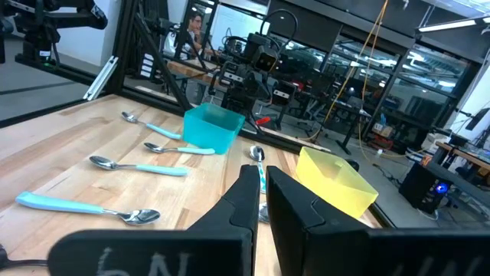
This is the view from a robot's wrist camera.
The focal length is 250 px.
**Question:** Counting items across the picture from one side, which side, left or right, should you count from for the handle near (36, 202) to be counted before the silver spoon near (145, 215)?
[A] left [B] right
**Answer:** A

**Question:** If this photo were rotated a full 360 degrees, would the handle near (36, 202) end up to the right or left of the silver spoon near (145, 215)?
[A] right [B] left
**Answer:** B

